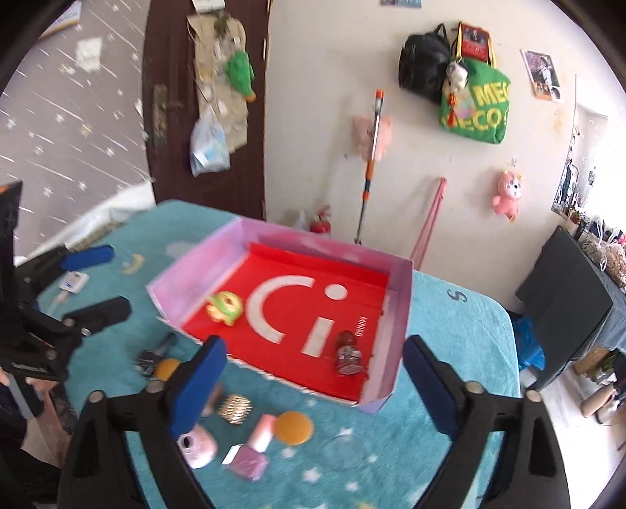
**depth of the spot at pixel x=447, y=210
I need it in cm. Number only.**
110.1

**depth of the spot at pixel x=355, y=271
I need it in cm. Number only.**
38.3

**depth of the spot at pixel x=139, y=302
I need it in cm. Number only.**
32.8

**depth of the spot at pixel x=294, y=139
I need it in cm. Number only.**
124.0

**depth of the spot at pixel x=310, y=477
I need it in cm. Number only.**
17.1

